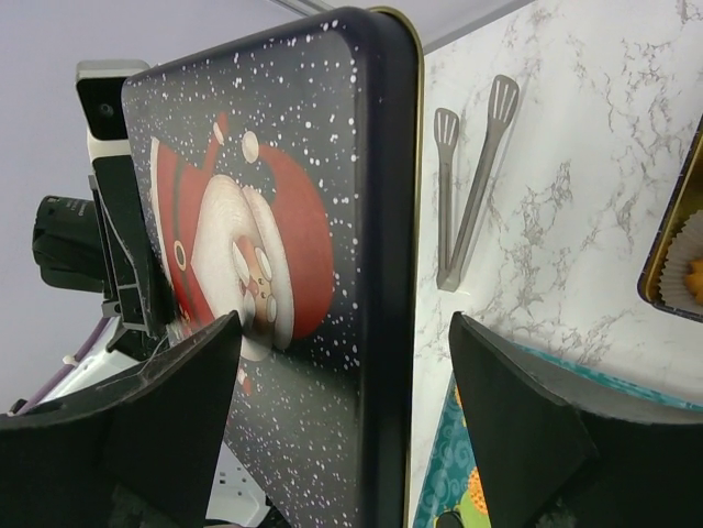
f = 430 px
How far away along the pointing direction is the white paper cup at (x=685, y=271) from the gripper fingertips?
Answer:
10.8cm
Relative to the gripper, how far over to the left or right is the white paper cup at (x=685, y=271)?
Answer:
Right 23.9cm
